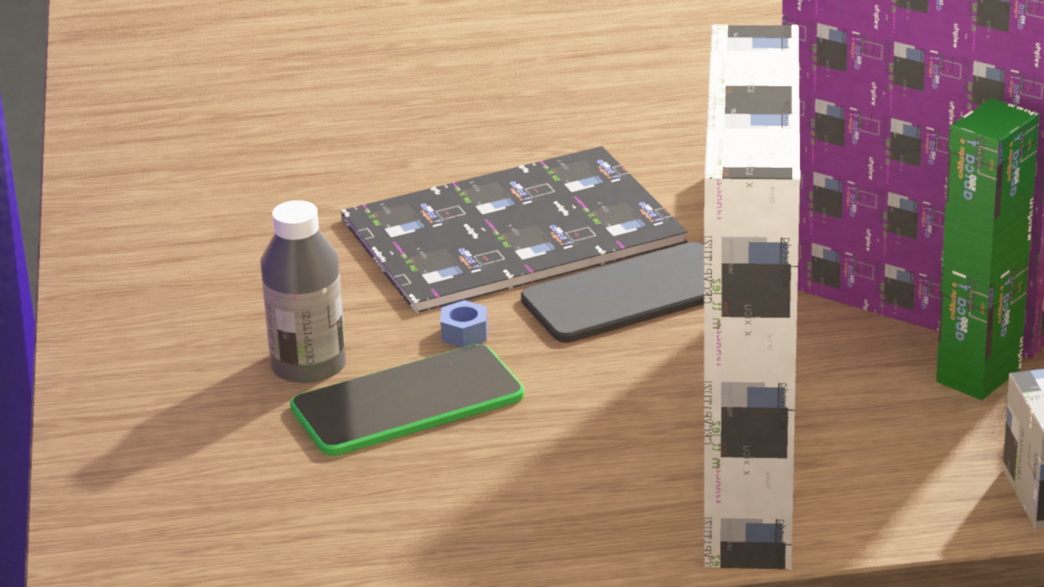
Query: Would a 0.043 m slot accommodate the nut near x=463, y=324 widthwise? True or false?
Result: True.
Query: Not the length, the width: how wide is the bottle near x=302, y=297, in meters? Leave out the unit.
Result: 0.05
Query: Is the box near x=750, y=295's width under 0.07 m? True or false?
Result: True.
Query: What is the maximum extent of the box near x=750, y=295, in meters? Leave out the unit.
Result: 0.34
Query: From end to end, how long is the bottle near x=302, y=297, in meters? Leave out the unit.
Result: 0.13
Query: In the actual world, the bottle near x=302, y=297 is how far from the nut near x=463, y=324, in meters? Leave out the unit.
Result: 0.13
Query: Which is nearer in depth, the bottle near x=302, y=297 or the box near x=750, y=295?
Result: box
